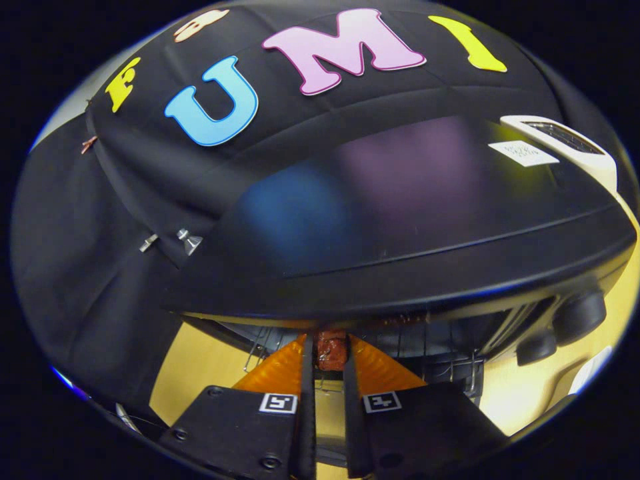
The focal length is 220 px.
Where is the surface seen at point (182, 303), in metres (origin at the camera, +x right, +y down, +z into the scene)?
(-0.105, 0.054, 0.136)

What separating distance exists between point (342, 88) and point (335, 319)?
0.578 metres

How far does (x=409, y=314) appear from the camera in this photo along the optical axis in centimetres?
6.2

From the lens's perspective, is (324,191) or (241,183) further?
(241,183)

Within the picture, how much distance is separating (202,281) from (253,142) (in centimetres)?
55.9

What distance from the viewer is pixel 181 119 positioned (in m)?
0.501

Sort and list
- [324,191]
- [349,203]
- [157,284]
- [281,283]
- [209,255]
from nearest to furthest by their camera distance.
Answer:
[281,283] → [349,203] → [324,191] → [209,255] → [157,284]

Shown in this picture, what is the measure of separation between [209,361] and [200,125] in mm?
733

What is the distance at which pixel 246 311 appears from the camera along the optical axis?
9.5 centimetres

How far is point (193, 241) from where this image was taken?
466 mm

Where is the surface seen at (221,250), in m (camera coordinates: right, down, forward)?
(-0.081, 0.009, 0.166)

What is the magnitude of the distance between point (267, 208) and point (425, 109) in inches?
20.18

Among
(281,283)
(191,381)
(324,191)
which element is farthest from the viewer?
(191,381)

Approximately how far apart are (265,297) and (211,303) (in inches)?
1.85

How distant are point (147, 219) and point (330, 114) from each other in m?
0.867

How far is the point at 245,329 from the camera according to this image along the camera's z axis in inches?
8.62

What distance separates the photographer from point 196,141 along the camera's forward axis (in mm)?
559

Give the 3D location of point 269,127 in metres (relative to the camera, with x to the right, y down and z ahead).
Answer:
(-0.141, -0.360, 0.518)

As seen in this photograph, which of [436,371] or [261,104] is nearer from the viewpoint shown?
[436,371]

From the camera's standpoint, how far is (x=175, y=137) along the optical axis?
1.789ft

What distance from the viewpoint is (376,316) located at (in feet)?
0.221

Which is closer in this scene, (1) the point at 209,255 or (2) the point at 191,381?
(1) the point at 209,255

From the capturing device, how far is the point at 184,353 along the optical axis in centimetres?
38.1
